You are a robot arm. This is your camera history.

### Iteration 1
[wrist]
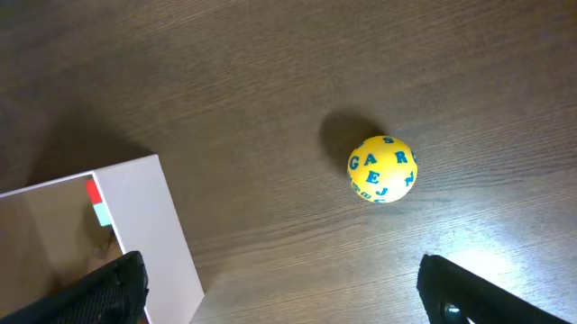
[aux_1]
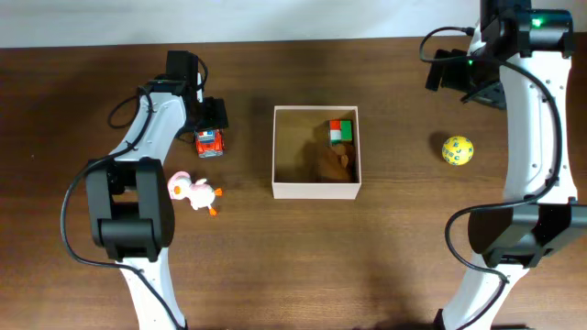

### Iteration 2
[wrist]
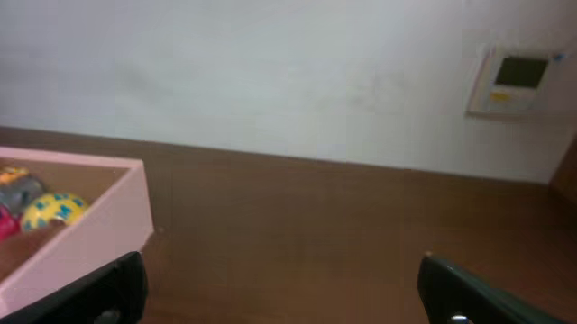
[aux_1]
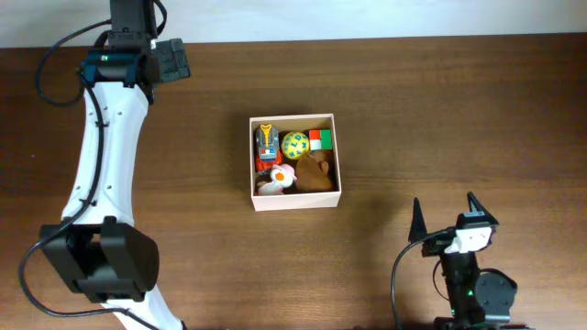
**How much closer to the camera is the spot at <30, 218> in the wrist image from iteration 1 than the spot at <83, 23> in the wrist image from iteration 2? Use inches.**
7.7 inches.

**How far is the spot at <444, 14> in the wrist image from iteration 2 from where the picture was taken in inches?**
20.0 inches.

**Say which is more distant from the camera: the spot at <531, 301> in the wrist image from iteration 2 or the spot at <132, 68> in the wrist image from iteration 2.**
The spot at <132, 68> in the wrist image from iteration 2.

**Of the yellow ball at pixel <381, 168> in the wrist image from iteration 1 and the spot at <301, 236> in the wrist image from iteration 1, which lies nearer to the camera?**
The yellow ball at pixel <381, 168> in the wrist image from iteration 1.

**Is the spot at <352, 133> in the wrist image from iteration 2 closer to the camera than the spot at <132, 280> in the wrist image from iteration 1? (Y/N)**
N.

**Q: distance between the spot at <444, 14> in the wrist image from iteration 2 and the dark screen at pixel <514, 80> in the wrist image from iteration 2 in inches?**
7.1 inches.

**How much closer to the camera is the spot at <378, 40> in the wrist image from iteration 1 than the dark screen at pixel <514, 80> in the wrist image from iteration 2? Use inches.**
9.0 inches.

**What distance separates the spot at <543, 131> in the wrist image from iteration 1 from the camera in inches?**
12.1 inches.

